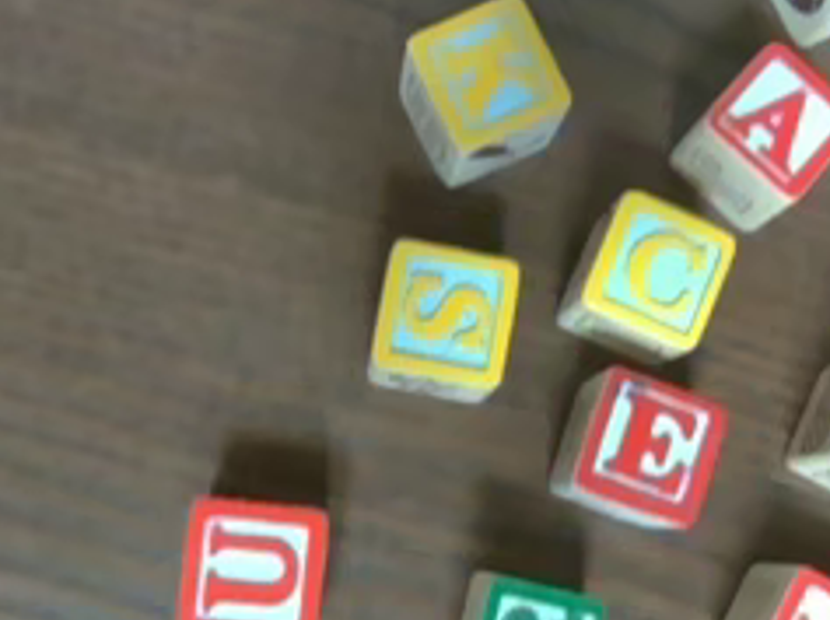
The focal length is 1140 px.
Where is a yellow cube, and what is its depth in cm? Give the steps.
Pixel: (656, 264)
Opposite edges: (619, 349), (682, 208)
Apparent size = sqrt((682 - 619)^2 + (349 - 208)^2) = 154 px
Real size: about 3.6 cm
Depth = focal length * real size / apparent size = 1140 * 3.6 / 154 = 26.6 cm
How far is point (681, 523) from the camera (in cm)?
26.1
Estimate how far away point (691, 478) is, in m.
0.261
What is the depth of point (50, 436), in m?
0.276
